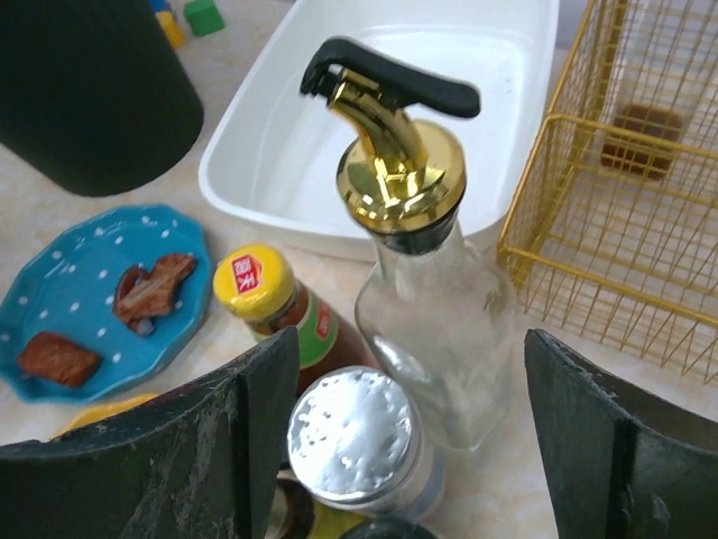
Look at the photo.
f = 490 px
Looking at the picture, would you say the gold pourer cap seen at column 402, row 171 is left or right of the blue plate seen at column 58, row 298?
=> right
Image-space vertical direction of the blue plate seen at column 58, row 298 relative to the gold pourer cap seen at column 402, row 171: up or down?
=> down
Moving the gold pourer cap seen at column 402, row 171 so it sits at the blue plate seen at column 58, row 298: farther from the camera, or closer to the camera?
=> farther
